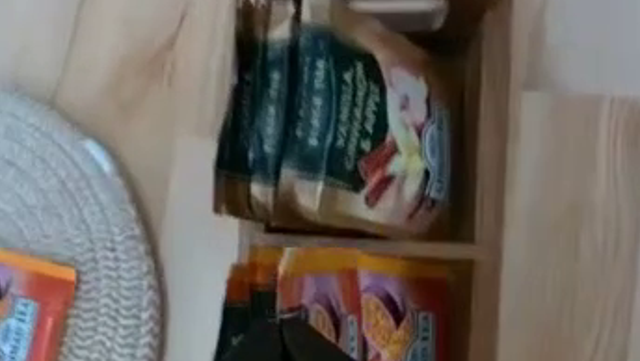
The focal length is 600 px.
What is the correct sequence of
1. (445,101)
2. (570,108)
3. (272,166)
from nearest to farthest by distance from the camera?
(272,166), (445,101), (570,108)

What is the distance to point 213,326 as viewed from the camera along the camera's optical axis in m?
0.232

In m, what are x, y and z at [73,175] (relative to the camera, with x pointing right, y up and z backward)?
(-0.102, 0.002, -0.240)

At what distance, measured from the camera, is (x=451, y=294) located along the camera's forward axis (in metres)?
0.193

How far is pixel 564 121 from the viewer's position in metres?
0.236

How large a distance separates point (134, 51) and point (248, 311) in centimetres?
14.1

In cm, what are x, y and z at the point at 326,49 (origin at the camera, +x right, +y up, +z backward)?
(0.1, 3.6, -17.5)

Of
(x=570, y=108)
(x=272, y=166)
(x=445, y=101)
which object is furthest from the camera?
(x=570, y=108)

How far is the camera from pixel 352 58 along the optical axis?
0.180 metres

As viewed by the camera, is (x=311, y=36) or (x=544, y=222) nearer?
(x=311, y=36)

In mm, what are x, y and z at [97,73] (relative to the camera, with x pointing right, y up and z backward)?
(-97, 47, -257)

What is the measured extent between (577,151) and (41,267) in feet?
0.687

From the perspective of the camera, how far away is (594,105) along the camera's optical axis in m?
0.236

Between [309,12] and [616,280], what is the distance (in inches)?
5.58

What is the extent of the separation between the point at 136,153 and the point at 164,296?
6.2cm

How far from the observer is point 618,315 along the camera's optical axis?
222mm

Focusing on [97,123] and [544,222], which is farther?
[97,123]

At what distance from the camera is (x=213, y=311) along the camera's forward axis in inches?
9.19

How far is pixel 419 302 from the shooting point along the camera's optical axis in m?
0.189

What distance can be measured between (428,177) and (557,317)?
7.4cm

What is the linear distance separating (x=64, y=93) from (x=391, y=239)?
160 millimetres

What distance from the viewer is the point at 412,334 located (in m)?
0.187

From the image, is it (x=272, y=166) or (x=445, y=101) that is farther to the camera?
(x=445, y=101)
